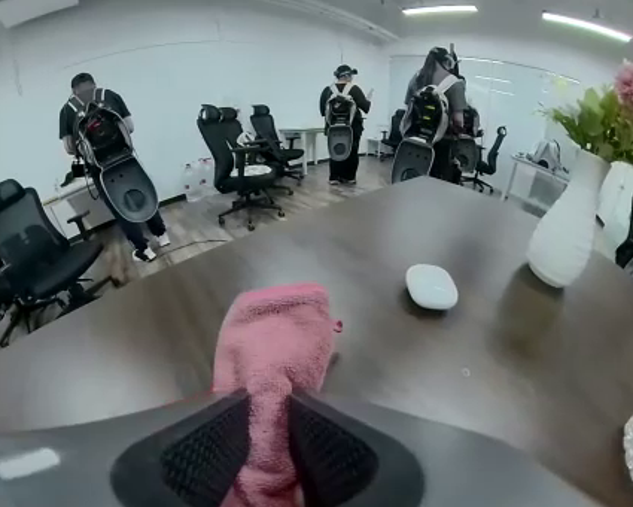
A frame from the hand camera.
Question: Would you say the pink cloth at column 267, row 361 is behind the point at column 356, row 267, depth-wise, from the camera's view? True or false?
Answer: false

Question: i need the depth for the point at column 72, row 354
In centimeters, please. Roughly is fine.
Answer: About 14 centimeters.

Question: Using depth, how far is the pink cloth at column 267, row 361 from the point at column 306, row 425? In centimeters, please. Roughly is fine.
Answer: I'd say 4 centimeters.

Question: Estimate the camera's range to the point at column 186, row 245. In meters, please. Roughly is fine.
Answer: Around 1.77 meters.

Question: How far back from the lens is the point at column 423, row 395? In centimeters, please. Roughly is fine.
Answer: Its depth is about 16 centimeters.

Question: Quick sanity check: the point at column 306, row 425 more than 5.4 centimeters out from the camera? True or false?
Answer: true

